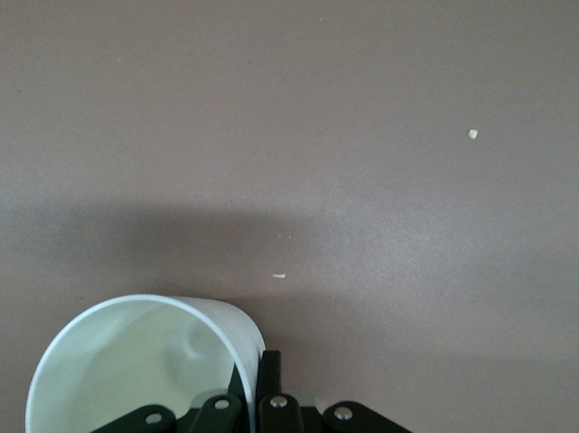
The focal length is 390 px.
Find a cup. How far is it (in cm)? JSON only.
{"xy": [137, 350], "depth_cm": 18.2}
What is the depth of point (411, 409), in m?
0.20
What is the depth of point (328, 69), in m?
0.20
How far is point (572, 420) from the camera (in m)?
0.20
